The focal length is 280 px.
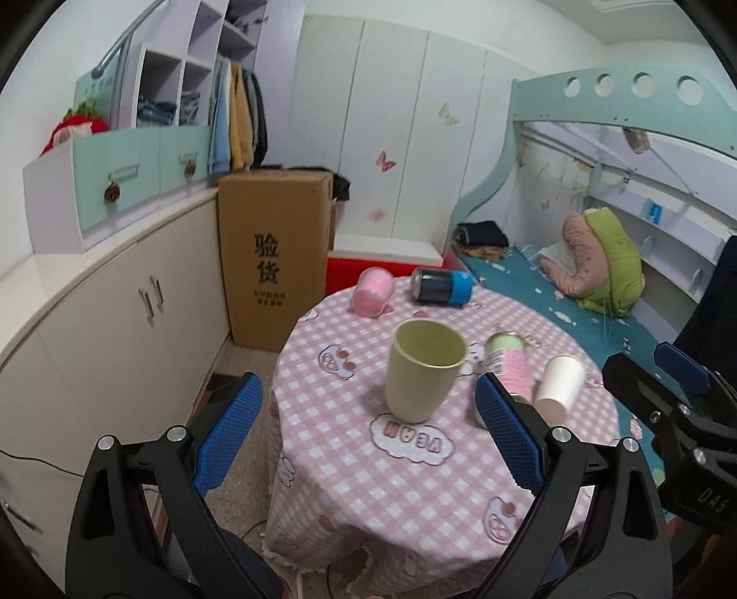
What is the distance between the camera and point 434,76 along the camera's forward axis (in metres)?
1.30

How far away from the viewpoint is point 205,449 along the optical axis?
63 mm

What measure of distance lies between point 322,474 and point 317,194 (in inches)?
36.58

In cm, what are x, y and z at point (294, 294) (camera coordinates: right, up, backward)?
(-32.0, 1.1, -118.5)

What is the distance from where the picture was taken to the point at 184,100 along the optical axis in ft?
2.41

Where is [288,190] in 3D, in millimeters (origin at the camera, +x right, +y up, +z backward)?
(-293, 387, -953)

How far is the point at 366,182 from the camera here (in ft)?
5.38

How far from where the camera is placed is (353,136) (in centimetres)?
148.5

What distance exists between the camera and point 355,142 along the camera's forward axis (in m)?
1.50

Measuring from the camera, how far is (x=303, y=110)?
1374 mm

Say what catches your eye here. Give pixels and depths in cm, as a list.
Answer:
- pink cup (372,291): 45.5 cm
- pale green cup (425,369): 24.4 cm
- tall cardboard box (272,258): 109.7 cm
- pink checked cloth (369,484): 22.8 cm
- white paper cup (558,385): 29.2 cm

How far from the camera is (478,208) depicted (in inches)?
68.42

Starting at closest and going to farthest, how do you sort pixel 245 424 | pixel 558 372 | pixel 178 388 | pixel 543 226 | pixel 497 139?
1. pixel 245 424
2. pixel 558 372
3. pixel 178 388
4. pixel 497 139
5. pixel 543 226

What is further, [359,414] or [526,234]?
[526,234]

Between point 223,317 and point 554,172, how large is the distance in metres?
2.30

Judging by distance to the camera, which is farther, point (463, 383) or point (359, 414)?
point (463, 383)

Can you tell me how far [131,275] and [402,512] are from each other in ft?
2.48

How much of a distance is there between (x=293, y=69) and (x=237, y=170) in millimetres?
718
